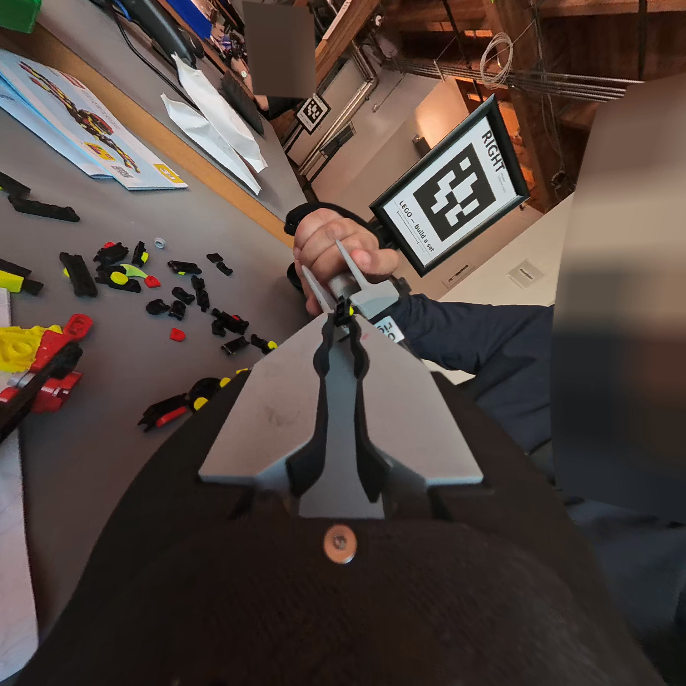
Q: Need depth of the spot at (304, 408) from the camera. (in m) Number only.
A: 0.08
Q: The spot at (31, 461) is how far from the spot at (566, 41), in m? Number only.
A: 5.12
Q: Need depth of the spot at (418, 108) from the camera. (in m) Number only.
A: 4.78
Q: The spot at (518, 210) or the spot at (566, 41), farther from camera?
A: spot at (518, 210)
Q: Is the spot at (31, 461) more than 0.06 m from where the picture was taken? True or false?
A: True.
Q: Find the distance between the spot at (258, 232) and the camera. (in m) Number only.
A: 0.41
Q: depth of the spot at (505, 293)
(in m) Number only.
A: 2.94
